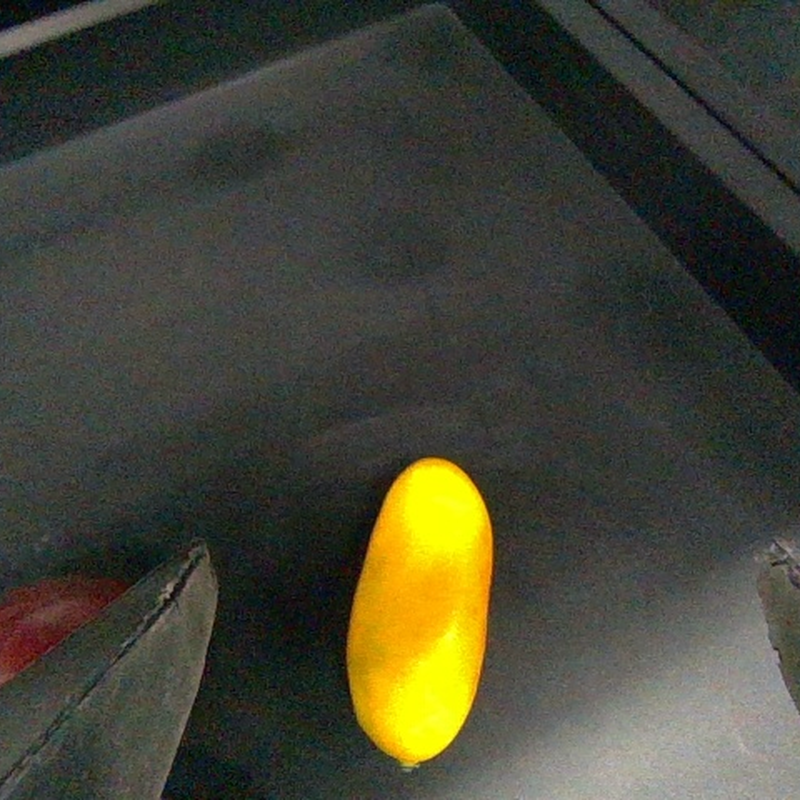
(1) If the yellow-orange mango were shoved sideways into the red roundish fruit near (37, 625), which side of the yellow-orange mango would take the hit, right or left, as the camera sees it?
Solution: left
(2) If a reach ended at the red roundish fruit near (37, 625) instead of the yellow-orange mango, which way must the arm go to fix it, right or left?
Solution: right
